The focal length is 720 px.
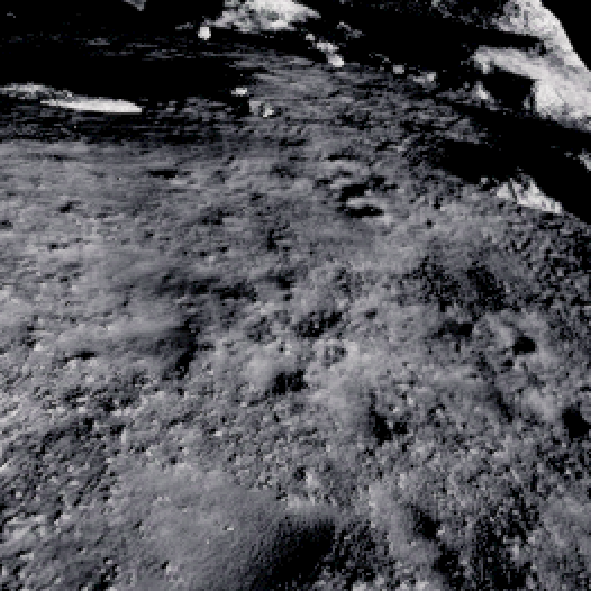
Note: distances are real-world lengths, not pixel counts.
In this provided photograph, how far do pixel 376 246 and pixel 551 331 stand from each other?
3.19 meters

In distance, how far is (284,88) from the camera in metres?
22.2

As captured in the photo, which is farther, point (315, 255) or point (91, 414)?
point (315, 255)

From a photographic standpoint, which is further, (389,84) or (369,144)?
(389,84)

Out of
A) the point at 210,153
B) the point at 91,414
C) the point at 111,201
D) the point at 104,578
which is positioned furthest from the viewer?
the point at 210,153

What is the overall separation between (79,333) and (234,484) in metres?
2.25

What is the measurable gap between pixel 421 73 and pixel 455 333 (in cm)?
2325

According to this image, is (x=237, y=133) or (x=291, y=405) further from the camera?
(x=237, y=133)

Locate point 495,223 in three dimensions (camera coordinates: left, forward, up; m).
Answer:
(-4.66, 16.90, 1.77)

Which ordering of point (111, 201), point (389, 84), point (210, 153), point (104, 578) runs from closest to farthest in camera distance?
point (104, 578)
point (111, 201)
point (210, 153)
point (389, 84)

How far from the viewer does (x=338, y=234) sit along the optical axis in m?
12.8

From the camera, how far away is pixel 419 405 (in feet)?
28.2

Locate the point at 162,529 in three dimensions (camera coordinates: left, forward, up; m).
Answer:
(0.93, 5.47, -1.57)

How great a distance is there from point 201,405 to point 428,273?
21.9ft

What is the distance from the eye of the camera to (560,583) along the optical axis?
263 inches

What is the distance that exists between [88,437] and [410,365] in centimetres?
453

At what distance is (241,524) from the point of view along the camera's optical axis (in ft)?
19.1

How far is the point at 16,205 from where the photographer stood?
9289mm

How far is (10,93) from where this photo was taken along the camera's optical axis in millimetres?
14600

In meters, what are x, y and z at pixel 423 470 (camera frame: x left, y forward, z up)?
(-1.22, 7.43, -1.60)

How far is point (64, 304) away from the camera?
7.62m

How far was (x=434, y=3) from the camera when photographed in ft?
157

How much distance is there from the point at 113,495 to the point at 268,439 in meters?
1.71
